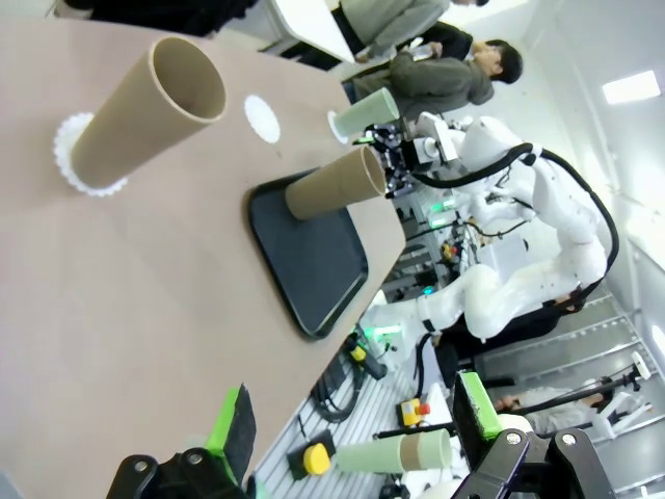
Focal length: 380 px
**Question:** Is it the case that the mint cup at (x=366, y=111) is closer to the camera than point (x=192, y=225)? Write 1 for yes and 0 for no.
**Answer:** 0

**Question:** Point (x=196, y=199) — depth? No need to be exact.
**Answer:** 46 cm.

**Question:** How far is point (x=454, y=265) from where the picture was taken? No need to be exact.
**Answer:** 265 cm.

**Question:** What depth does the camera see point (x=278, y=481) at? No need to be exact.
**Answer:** 62 cm.

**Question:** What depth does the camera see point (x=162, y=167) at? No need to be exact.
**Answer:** 43 cm.

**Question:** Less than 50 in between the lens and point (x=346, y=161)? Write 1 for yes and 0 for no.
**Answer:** 1

